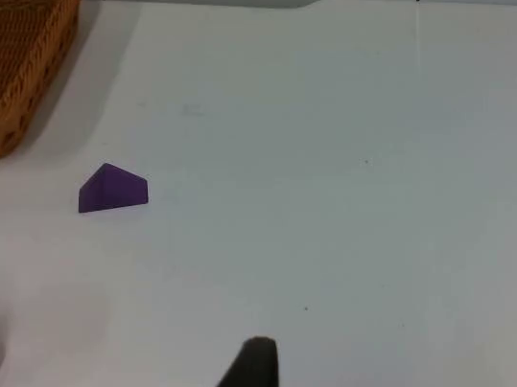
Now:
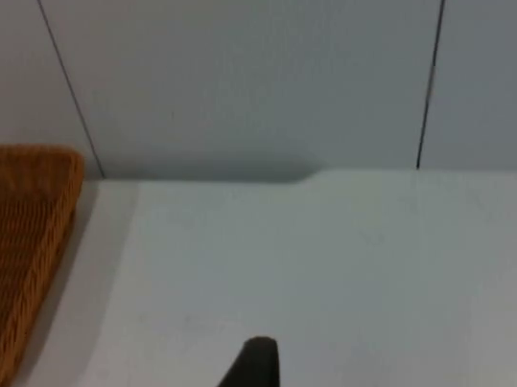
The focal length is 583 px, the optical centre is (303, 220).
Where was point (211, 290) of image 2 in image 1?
[211, 90]
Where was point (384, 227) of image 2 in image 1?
[383, 47]
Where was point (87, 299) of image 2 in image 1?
[89, 92]
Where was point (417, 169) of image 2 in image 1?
[418, 1]
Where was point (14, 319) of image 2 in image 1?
[19, 80]
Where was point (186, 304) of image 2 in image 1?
[186, 99]
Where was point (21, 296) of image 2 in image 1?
[26, 63]
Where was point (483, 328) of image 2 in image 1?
[475, 125]
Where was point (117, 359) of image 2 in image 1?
[118, 138]
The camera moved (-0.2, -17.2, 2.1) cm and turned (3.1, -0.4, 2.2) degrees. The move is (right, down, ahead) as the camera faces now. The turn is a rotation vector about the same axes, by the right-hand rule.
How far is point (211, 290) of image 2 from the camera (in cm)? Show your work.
Same point in image 1: (211, 90)
Lens distortion: small
Without the rotation = (211, 90) rotated by (-3.1, 0.4, -2.2) degrees = (212, 126)
Shift in y = 126 − 290 = -164 px
Pixels from centre = 126 − 220 = -94 px
Depth = (focal length × move down − pixels from centre × move ahead) ÷ shift = (583 × (-17.2) − (-94) × 2.1) ÷ (-164) = (-10027.6 − (-197.4)) ÷ (-164) = -9830.2 ÷ (-164) = 59.9 cm
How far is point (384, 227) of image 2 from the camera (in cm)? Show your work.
Same point in image 1: (383, 47)
Lens distortion: small
Without the rotation = (383, 47) rotated by (-3.1, 0.4, -2.2) degrees = (380, 78)
Shift in y = 78 − 227 = -149 px
Pixels from centre = 78 − 220 = -142 px
Depth = (focal length × move down − pixels from centre × move ahead) ÷ shift = (583 × (-17.2) − (-142) × 2.1) ÷ (-149) = (-10027.6 − (-298.2)) ÷ (-149) = -9729.4 ÷ (-149) = 65.3 cm
